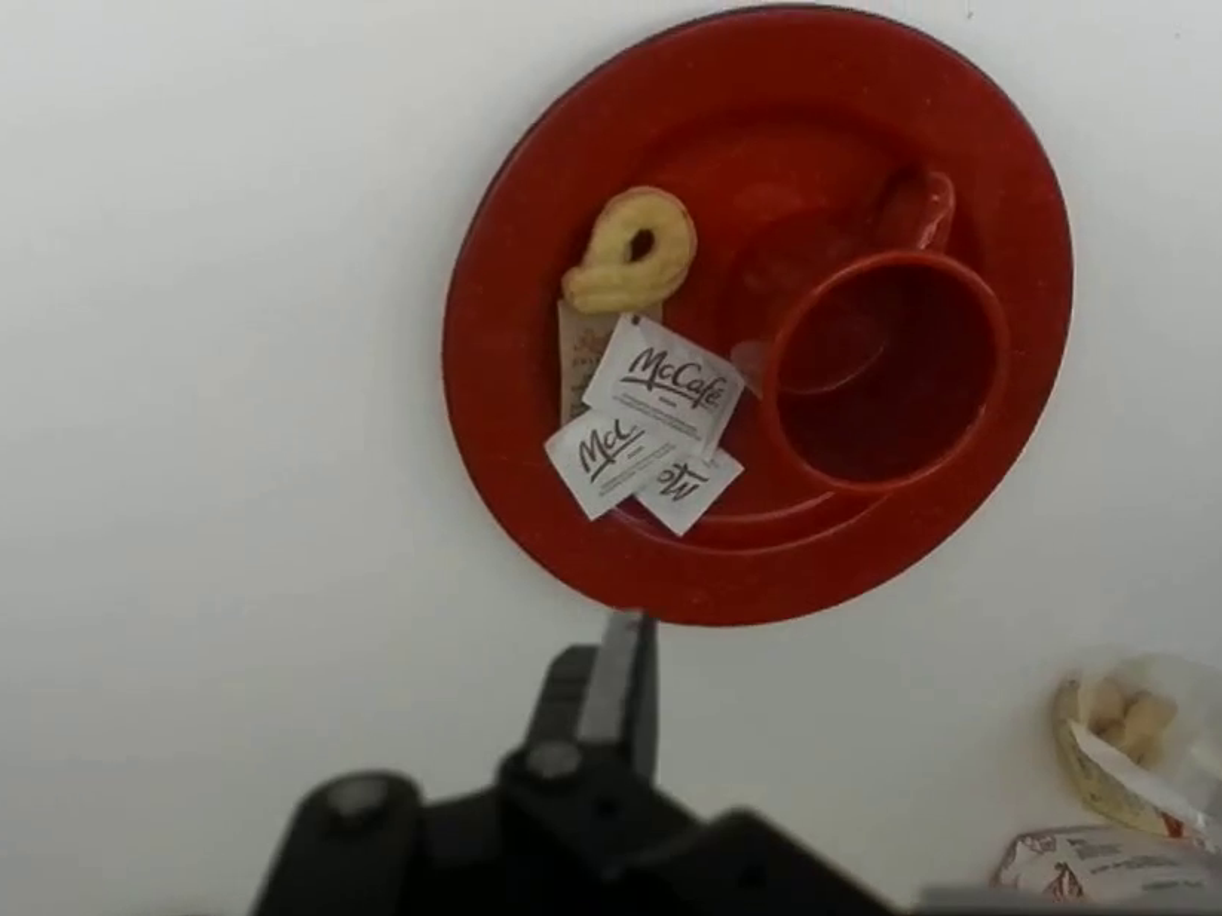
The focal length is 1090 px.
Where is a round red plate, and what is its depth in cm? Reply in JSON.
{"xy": [746, 588], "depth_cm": 50.9}
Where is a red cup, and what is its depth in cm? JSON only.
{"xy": [974, 379], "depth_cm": 40.7}
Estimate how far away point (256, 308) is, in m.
0.401
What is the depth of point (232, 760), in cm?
49.5
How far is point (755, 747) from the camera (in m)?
0.573
